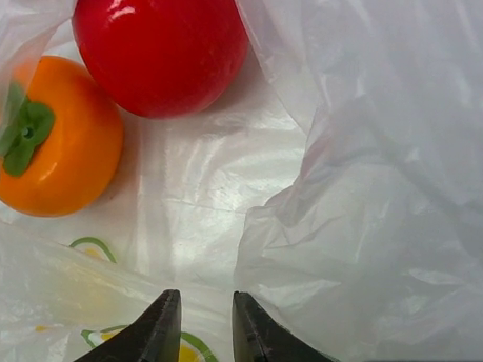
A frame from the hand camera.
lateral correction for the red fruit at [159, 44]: Left
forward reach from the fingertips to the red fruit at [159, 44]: 8.7 cm
